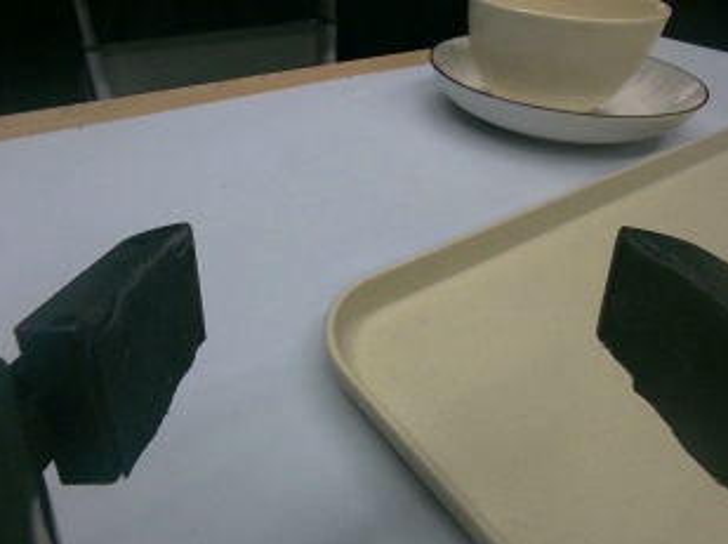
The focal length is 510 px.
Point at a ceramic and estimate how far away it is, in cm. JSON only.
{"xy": [559, 50], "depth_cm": 28.6}
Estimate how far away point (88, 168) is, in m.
0.271
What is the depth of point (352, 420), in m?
0.154
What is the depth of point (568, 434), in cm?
15.2
